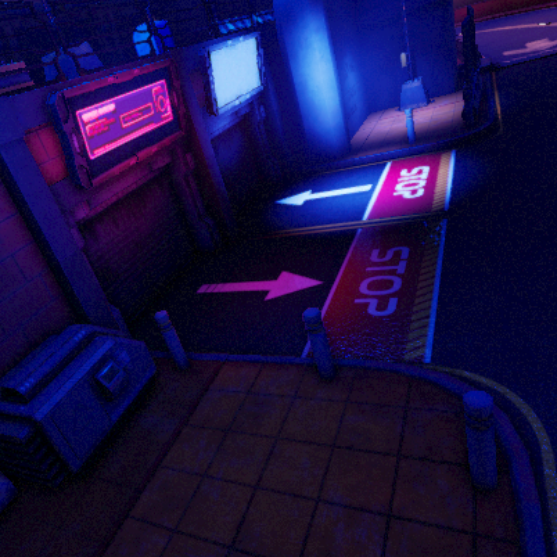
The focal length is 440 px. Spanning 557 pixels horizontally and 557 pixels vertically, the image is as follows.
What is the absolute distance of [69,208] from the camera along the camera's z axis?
7320 millimetres

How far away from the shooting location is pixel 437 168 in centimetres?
1288

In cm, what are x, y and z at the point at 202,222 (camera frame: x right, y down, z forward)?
(-206, -148, 1165)

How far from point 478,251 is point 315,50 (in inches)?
359

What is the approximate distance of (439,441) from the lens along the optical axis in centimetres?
494

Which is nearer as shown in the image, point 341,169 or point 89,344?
point 89,344

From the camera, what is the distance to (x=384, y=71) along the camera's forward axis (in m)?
19.9

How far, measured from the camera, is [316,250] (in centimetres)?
1031

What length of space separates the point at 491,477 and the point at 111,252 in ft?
25.0

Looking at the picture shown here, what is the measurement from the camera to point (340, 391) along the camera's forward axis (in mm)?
5917

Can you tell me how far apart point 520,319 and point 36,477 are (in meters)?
6.81

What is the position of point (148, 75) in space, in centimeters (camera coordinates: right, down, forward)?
(-264, -408, 874)

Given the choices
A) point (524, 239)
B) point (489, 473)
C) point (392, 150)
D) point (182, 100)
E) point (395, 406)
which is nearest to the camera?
point (489, 473)

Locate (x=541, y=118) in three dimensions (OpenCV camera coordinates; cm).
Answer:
(748, -463, 1419)

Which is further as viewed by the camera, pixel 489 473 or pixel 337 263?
pixel 337 263

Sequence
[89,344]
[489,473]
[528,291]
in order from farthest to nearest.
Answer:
[528,291] → [89,344] → [489,473]

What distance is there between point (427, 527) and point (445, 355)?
2652mm

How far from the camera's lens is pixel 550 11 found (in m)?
34.5

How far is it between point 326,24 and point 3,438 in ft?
47.1

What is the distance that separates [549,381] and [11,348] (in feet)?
23.5

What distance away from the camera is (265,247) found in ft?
36.8

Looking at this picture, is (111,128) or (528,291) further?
(111,128)

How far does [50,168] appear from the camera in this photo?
7079 mm
